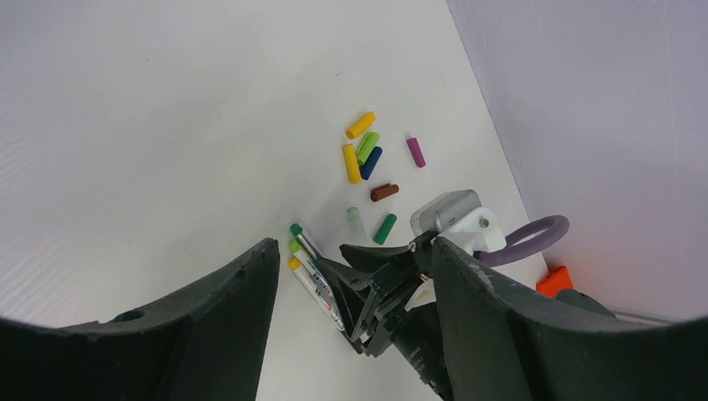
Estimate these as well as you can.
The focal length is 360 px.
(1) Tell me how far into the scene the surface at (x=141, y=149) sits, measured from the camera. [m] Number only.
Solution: 0.249
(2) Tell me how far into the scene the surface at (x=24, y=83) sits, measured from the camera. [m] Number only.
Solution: 0.207
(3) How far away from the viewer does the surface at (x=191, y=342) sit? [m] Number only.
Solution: 0.070
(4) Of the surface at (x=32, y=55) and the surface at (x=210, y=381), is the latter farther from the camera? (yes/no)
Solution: no
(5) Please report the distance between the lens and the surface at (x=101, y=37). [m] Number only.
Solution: 0.232
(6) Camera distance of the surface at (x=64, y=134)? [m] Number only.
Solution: 0.220
